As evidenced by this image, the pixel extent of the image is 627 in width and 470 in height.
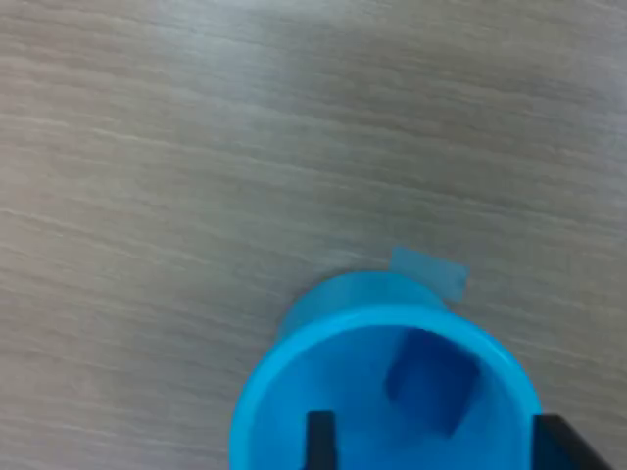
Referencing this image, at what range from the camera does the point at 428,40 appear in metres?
0.23

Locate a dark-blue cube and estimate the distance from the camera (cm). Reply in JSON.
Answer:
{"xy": [431, 380], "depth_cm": 25.6}

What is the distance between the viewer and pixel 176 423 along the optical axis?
269mm

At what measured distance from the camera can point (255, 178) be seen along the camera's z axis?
0.805 ft

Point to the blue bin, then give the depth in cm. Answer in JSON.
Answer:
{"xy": [338, 297], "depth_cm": 21.3}

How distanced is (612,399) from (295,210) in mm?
163

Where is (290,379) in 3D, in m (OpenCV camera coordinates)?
(-0.009, 0.061, 0.254)

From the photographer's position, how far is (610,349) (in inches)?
10.25

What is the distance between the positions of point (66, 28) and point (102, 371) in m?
0.14

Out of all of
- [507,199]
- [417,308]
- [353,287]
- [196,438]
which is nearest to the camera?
[417,308]

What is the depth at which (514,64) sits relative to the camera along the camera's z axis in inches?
9.25

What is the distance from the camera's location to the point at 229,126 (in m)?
0.24

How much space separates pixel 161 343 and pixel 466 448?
0.13 m

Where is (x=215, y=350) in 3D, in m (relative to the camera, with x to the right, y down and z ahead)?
(-0.043, 0.049, 0.262)

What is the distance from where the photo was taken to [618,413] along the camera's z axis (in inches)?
10.51

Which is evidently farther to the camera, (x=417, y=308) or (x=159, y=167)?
(x=159, y=167)

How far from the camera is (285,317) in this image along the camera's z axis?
24.8 cm

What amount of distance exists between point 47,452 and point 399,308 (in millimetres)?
187

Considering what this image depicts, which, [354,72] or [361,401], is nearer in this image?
[354,72]
